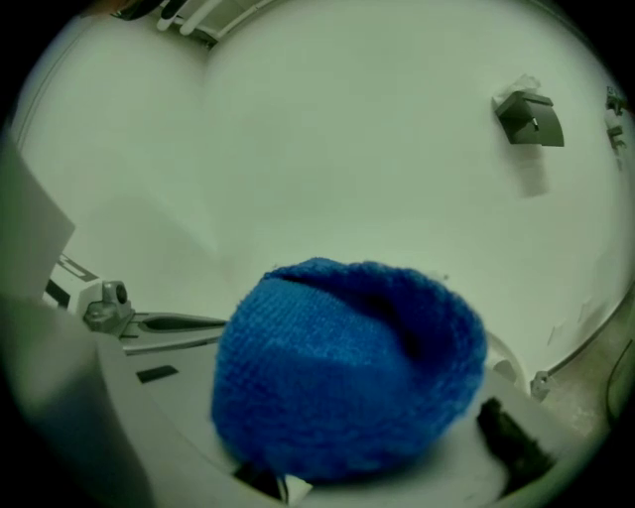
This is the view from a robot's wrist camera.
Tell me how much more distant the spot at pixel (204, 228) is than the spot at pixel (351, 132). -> 8.6 inches
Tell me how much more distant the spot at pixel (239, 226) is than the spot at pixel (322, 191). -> 5.2 inches
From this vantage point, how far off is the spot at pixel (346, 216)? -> 14.0 inches
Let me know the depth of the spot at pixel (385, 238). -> 13.0 inches
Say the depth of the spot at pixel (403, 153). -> 11.0 inches
